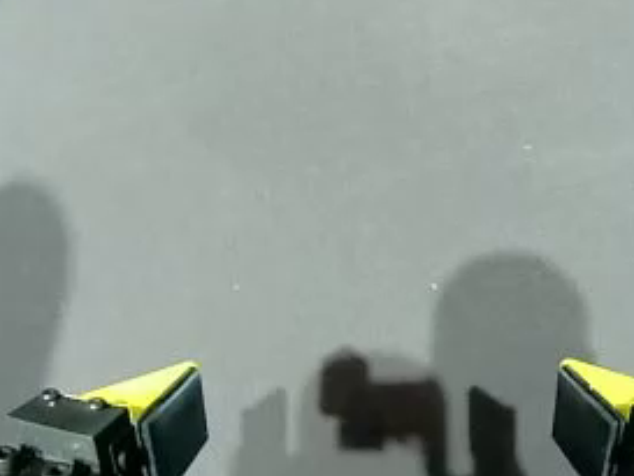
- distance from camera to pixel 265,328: 9 inches
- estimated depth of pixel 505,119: 10 inches
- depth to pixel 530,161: 9 inches
